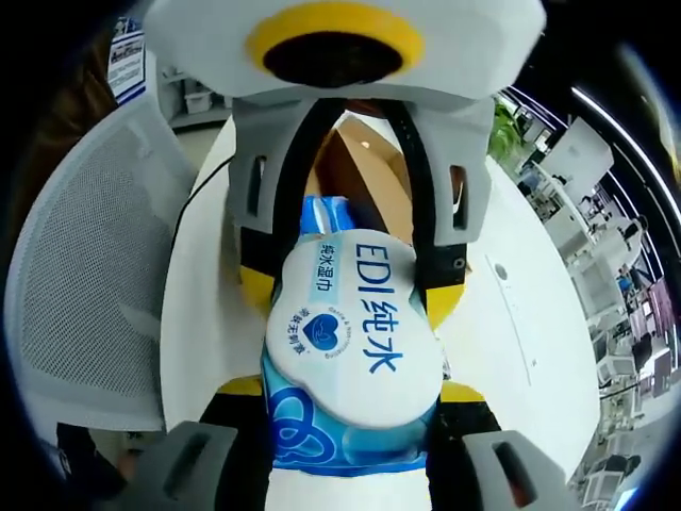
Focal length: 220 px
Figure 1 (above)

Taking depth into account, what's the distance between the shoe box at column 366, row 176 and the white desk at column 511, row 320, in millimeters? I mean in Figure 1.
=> 375 mm
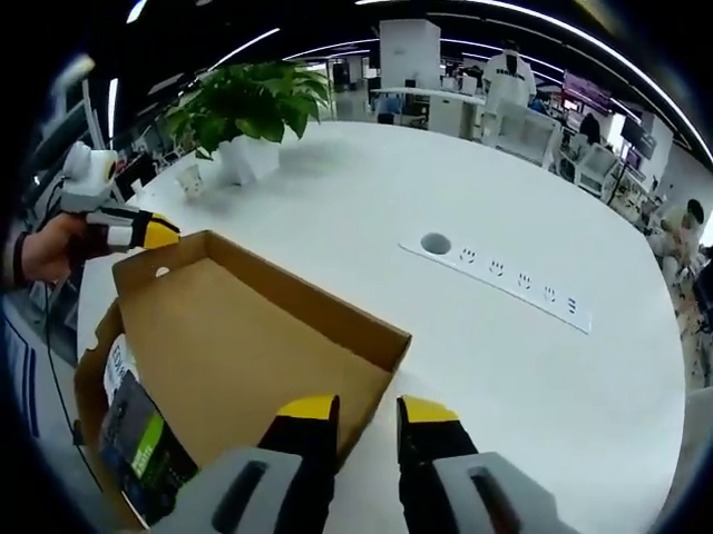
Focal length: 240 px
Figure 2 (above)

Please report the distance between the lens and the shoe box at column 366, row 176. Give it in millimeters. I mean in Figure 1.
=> 287 mm
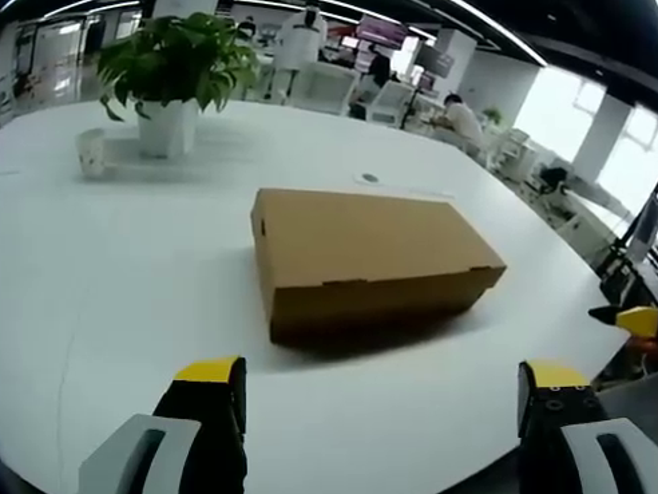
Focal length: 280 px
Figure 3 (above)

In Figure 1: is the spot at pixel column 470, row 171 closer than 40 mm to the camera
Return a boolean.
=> false
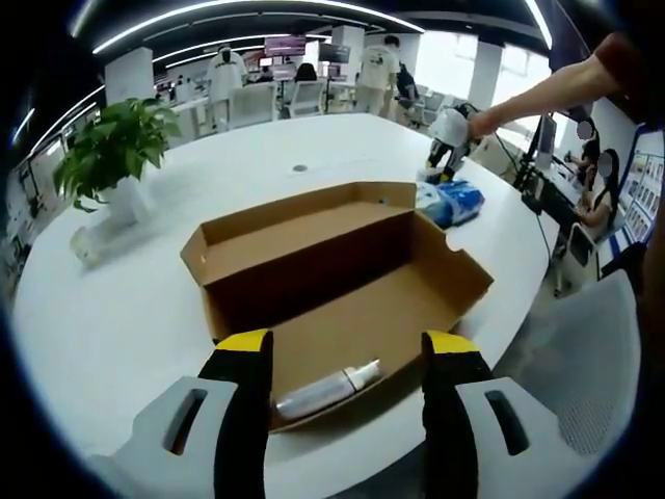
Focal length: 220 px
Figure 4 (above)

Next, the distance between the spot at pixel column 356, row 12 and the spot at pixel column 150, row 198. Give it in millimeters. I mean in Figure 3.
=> 7146 mm
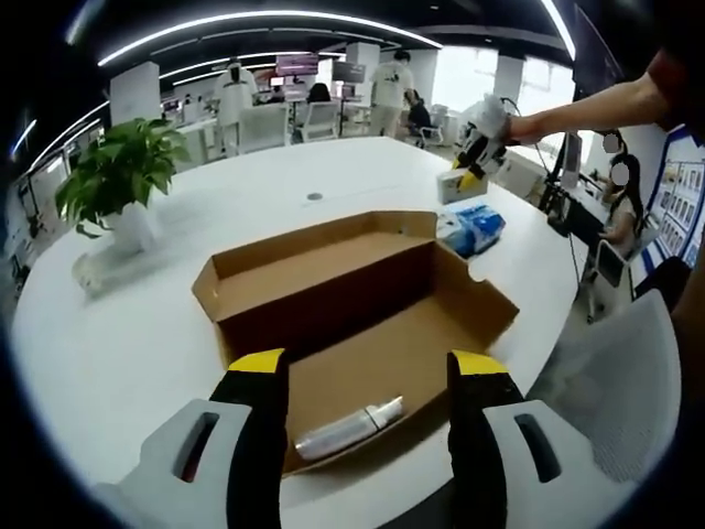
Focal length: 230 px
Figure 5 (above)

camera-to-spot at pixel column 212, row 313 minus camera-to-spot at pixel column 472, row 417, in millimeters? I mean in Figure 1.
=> 161 mm
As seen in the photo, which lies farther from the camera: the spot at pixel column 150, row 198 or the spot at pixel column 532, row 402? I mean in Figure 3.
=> the spot at pixel column 150, row 198
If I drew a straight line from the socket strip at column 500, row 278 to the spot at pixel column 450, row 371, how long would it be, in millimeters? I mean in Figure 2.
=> 141 mm
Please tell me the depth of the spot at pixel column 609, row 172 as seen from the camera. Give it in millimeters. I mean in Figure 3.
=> 2863 mm
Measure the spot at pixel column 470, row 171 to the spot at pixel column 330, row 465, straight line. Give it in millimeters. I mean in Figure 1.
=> 122 mm
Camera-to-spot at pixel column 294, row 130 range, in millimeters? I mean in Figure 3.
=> 810 mm
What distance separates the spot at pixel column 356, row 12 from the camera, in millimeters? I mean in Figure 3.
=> 5004 mm
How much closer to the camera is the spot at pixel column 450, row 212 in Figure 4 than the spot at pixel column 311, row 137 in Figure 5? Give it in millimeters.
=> 2040 mm
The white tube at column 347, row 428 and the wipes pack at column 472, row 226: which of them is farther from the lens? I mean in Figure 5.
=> the wipes pack
